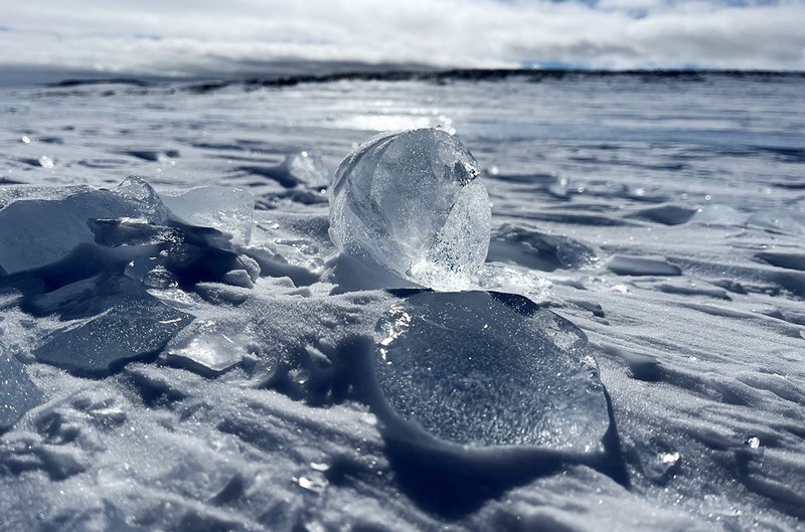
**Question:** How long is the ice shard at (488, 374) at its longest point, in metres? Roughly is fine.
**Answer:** 0.17

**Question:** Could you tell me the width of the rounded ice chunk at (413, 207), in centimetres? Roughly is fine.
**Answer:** 15

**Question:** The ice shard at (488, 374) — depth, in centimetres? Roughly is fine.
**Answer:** 56

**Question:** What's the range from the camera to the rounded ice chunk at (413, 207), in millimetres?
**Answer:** 708

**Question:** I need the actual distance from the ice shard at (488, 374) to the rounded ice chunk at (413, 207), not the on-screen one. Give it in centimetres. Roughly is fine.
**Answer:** 20

